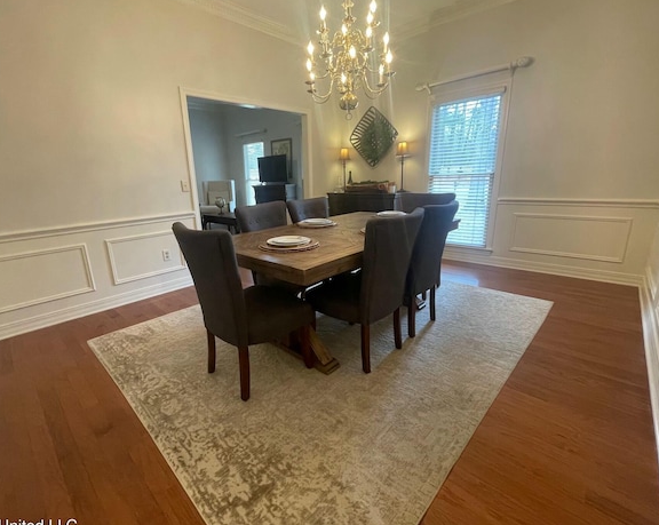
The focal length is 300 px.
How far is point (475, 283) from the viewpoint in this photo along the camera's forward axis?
3307 millimetres

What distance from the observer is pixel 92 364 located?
2.00 m

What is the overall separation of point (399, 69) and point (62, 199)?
4.18 metres

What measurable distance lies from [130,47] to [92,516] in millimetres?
3376

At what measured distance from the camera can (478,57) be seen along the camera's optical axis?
139 inches

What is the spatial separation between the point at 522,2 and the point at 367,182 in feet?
8.20

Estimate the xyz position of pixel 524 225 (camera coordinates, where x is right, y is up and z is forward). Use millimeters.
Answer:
(2304, 435, 3635)

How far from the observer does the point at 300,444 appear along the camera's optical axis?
1.38m

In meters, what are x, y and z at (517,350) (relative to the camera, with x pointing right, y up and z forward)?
(1.26, -0.59, 2.06)

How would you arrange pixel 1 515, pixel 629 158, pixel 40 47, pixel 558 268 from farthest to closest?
1. pixel 558 268
2. pixel 629 158
3. pixel 40 47
4. pixel 1 515

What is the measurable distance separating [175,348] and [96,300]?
1.27 m

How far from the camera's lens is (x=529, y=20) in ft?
10.5

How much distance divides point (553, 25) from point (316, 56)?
8.70 feet

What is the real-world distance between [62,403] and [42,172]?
72.8 inches

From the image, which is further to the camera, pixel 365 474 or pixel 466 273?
pixel 466 273

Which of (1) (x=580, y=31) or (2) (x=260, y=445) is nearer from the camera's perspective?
(2) (x=260, y=445)

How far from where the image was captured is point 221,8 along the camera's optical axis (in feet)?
10.3

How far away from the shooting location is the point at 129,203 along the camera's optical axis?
2.88 m

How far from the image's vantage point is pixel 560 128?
3233 millimetres

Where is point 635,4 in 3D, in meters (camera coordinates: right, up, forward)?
(2.71, 2.29, 2.73)

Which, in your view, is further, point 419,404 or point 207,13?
point 207,13

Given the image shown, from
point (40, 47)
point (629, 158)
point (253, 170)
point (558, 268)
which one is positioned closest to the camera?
point (40, 47)

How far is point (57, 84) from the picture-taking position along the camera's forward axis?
234cm
